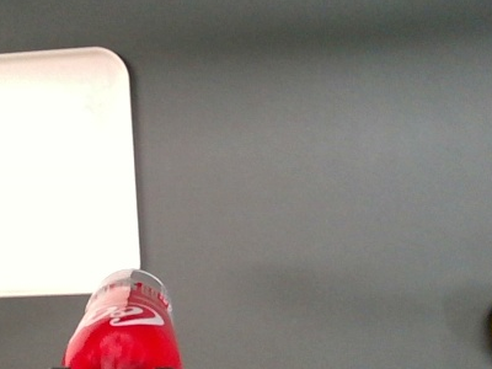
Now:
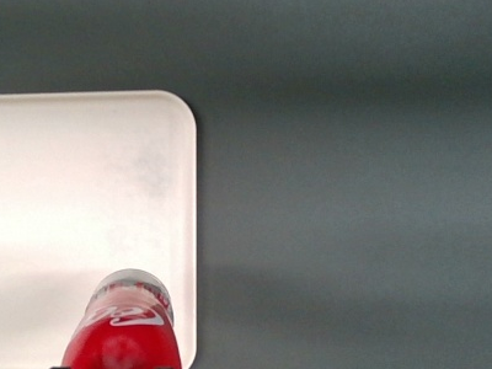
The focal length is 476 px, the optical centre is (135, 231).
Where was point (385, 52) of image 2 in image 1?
[282, 7]
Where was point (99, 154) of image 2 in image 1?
[51, 103]
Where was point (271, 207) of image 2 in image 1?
[196, 141]
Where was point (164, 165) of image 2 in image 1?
[105, 110]
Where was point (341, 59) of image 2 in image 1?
[246, 15]
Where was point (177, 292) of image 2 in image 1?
[122, 216]
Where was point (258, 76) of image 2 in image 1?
[179, 32]
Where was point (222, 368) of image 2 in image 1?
[164, 280]
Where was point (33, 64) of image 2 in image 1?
out of view
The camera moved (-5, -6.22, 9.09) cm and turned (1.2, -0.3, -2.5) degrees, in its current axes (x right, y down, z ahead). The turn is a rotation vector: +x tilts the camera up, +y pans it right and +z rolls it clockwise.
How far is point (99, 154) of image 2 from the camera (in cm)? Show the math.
Match in image 1: (51, 103)
Lens distortion: small
Without the rotation = (51, 103) rotated by (-1.2, 0.3, 2.5) degrees = (59, 110)
Shift in y = 110 - 154 = -44 px
Pixels from centre = 110 - 231 = -121 px
Depth = (focal length * move down - pixels from centre * move ahead) / shift = (476 * (-6.22) - (-121) * 9.09) / (-44) = (-2960.72 - (-1099.89)) / (-44) = -1860.83 / (-44) = 42.3 cm
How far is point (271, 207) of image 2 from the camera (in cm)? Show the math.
Match in image 1: (196, 141)
Lens distortion: small
Without the rotation = (196, 141) rotated by (-1.2, 0.3, 2.5) degrees = (202, 154)
Shift in x = 202 - 271 = -69 px
Pixels from centre = 202 - 135 = 67 px
Depth = (focal length * move right - pixels from centre * move ahead) / shift = (476 * (-5) - 67 * 9.09) / (-69) = (-2380 - 609.03) / (-69) = -2989.03 / (-69) = 43.3 cm
